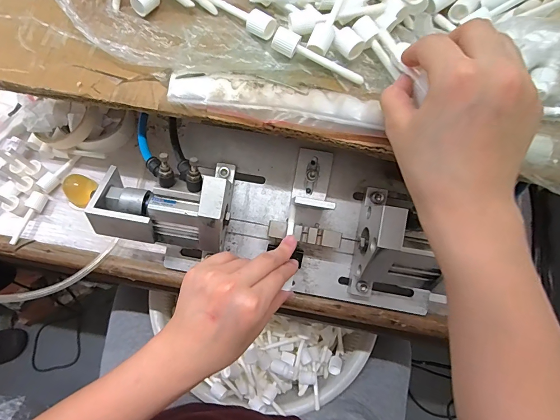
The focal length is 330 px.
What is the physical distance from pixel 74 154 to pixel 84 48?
5.88 inches

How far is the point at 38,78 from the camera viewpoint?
28.2 centimetres

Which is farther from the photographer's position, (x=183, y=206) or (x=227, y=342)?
(x=183, y=206)

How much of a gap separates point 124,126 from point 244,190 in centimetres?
17.8

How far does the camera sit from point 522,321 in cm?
19.7

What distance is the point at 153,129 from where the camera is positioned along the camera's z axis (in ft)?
1.391

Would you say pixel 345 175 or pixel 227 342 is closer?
pixel 227 342

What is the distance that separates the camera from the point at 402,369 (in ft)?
1.837

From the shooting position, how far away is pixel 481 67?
0.184 meters

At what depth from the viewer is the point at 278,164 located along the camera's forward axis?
358 millimetres

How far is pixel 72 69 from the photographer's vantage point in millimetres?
284

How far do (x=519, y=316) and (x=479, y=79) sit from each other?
0.422 feet

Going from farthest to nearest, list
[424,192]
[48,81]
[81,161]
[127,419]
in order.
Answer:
[81,161] > [48,81] > [127,419] > [424,192]

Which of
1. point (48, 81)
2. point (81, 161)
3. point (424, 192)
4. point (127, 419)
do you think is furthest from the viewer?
point (81, 161)

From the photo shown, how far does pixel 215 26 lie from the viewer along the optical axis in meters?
0.304

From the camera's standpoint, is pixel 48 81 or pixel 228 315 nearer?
pixel 228 315

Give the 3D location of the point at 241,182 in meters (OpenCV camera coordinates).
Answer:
(-0.043, -0.030, 0.355)

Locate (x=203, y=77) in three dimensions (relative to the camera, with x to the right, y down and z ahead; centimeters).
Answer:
(-6.5, -11.1, 27.2)

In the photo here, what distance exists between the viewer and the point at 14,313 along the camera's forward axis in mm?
925

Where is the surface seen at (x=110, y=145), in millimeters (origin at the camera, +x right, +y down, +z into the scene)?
(-214, -81, 396)

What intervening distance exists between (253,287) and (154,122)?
285 millimetres

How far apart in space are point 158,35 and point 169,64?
0.039 meters

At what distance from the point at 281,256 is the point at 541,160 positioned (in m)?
0.211
